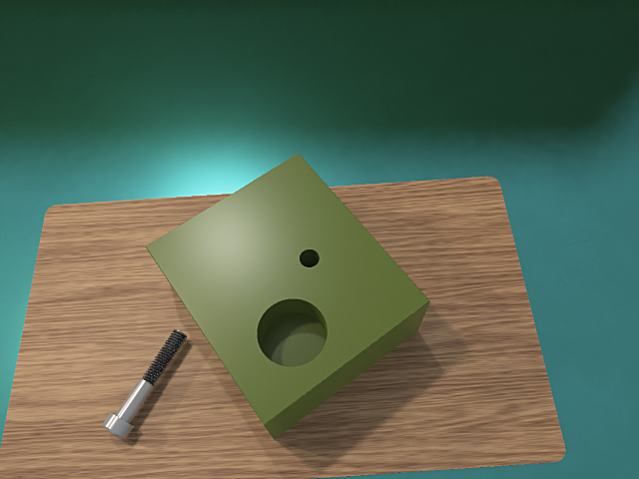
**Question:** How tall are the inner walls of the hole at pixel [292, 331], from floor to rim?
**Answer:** Around 0.027m.

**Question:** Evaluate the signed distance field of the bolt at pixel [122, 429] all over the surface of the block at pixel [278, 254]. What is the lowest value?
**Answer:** Around 0.011m.

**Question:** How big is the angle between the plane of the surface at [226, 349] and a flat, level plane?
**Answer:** Around 0 deg.

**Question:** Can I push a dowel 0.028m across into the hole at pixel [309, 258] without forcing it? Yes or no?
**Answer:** No.

